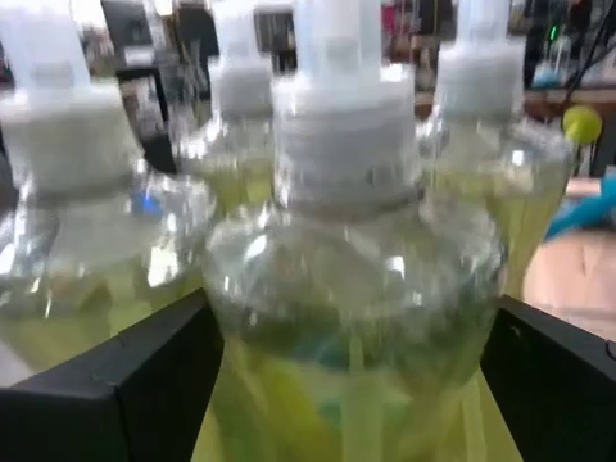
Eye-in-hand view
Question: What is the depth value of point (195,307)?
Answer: about 88 millimeters

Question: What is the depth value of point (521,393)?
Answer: about 83 millimeters

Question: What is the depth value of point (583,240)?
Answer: about 467 millimeters

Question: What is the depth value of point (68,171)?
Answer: about 96 millimeters

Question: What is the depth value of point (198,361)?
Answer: about 86 millimeters

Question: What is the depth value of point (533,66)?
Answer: about 1364 millimeters

